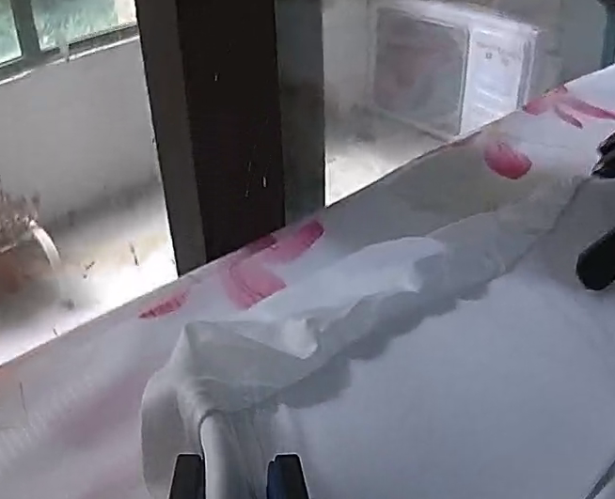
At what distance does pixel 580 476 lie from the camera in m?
0.155

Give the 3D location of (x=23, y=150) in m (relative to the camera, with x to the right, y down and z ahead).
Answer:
(-0.796, -0.302, 1.501)

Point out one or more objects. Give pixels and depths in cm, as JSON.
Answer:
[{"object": "white garment", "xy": [573, 401], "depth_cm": 18.0}]

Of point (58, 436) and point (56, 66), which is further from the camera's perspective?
point (56, 66)

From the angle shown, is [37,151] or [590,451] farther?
[37,151]

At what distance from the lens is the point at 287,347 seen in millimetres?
185

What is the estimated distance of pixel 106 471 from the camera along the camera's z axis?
17.4 centimetres

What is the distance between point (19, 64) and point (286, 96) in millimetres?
1464

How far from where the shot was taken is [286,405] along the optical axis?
16.9 cm

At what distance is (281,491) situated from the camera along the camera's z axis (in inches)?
3.97

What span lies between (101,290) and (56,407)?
1297 millimetres

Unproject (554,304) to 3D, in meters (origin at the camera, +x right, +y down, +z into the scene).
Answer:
(0.100, 0.019, 0.220)

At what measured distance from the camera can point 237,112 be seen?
12.20 inches

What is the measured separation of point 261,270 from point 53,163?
153.3 centimetres

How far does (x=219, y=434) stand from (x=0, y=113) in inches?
61.69

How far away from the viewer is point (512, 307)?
0.218 metres

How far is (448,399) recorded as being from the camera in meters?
0.179

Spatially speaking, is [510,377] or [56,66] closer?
[510,377]
